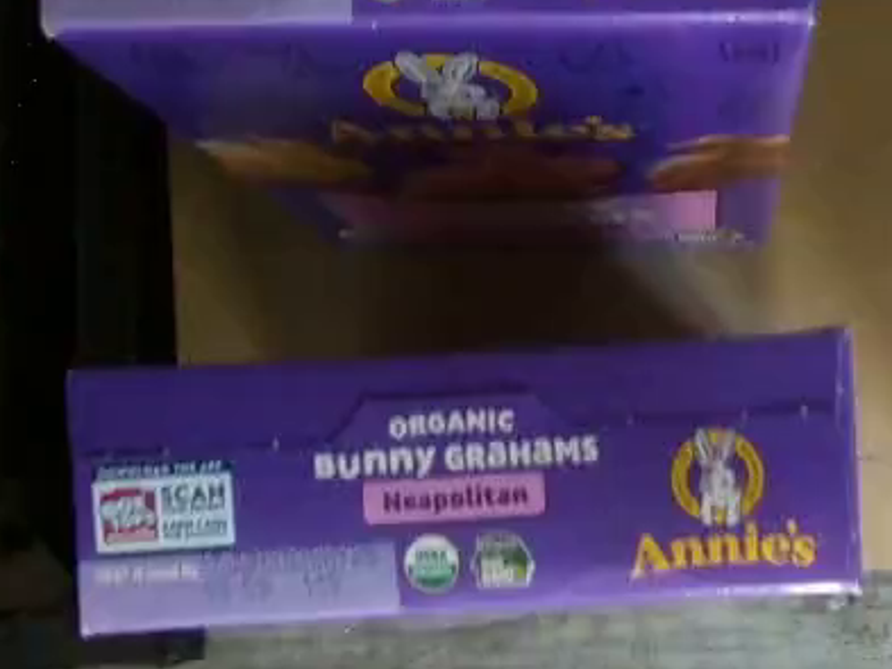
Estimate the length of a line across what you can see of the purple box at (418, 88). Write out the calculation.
Real size ≈ 13.3 cm
Opposite edges: (125, 88), (800, 88)
Size in pixels = 800 - 125 = 675 px
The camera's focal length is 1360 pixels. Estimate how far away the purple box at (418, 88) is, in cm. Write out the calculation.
Distance from the camera = focal length · real size / size in pixels = 1360 · 13.3 / 675 = 26.8 cm
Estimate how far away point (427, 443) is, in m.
0.234
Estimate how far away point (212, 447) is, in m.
0.238
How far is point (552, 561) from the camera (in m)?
0.233
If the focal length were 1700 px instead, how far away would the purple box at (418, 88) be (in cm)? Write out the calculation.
Distance from the camera = focal length · real size / size in pixels = 1700 · 13.3 / 675 = 33.5 cm
